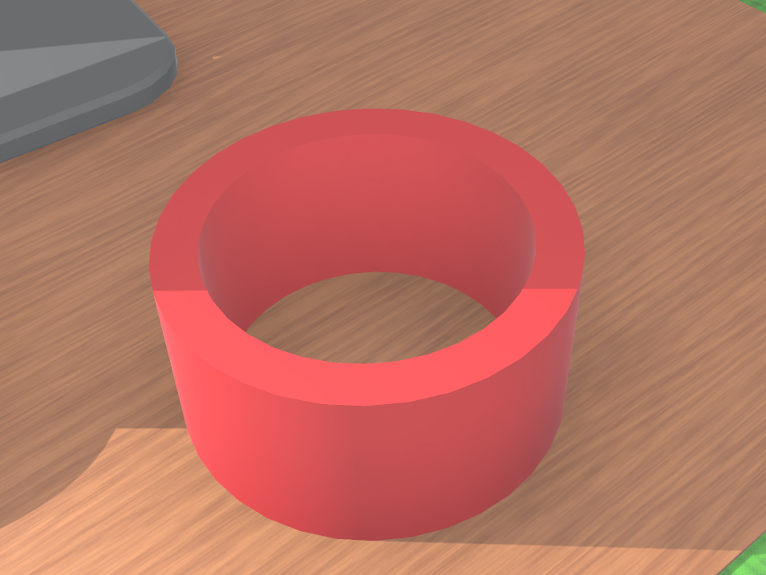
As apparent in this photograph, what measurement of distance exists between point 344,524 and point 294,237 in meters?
0.082

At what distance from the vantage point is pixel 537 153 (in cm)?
34.5

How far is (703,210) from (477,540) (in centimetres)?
13.2

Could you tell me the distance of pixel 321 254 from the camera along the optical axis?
0.989 ft

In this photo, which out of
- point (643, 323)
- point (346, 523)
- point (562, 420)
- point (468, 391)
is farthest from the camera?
point (643, 323)

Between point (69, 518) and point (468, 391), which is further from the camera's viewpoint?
point (69, 518)

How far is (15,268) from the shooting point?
31.5 centimetres

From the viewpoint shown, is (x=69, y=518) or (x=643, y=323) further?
(x=643, y=323)

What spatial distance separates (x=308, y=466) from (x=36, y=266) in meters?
0.126

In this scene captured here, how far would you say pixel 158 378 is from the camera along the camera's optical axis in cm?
28.4

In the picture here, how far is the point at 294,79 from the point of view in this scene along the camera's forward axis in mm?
378

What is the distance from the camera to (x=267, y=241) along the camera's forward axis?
28.6 cm

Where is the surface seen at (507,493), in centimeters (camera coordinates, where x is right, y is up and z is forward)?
(2.9, -4.8, 25.5)

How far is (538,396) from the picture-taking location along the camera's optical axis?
0.239 m

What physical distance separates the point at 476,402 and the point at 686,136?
0.164 m

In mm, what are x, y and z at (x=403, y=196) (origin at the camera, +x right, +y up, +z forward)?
(5, 24, 289)

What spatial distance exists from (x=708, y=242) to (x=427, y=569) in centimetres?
13.3

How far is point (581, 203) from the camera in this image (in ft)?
1.077

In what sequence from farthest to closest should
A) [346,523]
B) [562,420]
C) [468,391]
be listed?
[562,420]
[346,523]
[468,391]

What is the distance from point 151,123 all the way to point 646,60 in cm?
17.0

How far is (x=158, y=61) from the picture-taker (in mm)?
370

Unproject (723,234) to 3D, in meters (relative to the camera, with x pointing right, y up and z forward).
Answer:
(0.098, 0.015, 0.317)
